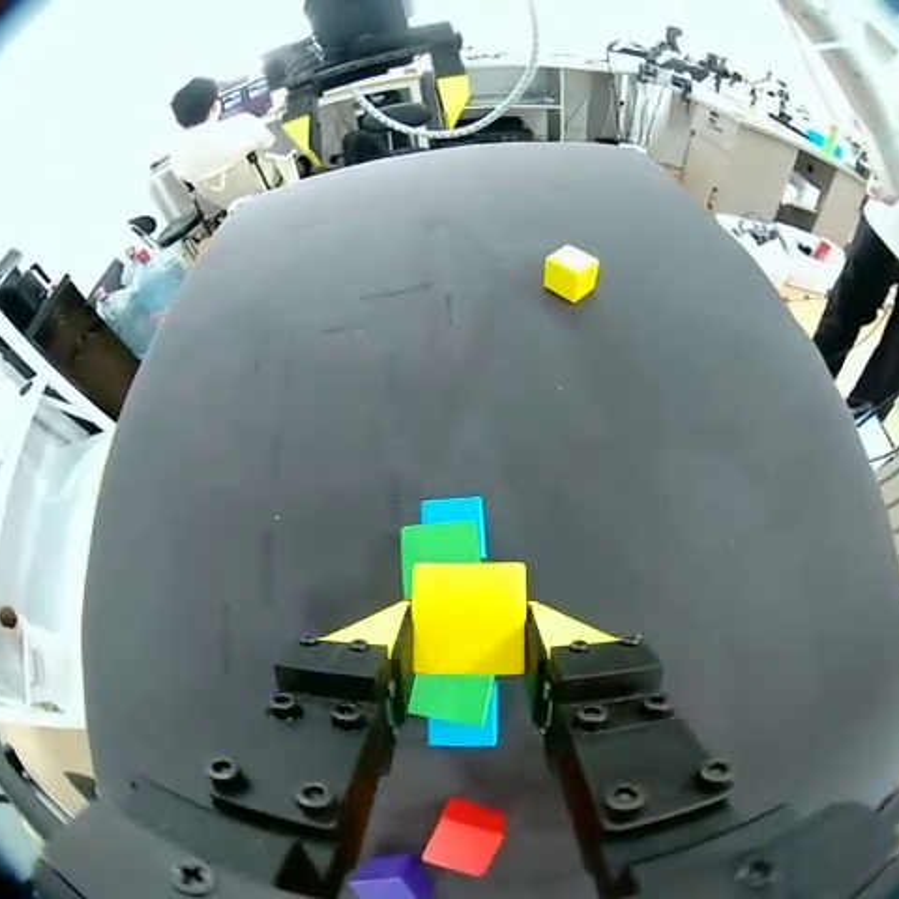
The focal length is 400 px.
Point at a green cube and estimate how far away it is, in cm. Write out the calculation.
Location: (452, 542)
Opposite edges: (401, 562), (479, 557)
Span in the image = √((479 - 401)² + (562 - 557)²) = 78 px
True span ≈ 3.1 cm
Depth = focal length · true span / span in the image = 400 · 3.1 / 78 = 15.9 cm
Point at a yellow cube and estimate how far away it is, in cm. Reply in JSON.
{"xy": [572, 270], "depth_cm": 26.1}
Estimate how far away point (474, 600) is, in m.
0.10
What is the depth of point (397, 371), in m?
0.27
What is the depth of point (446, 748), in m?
0.16
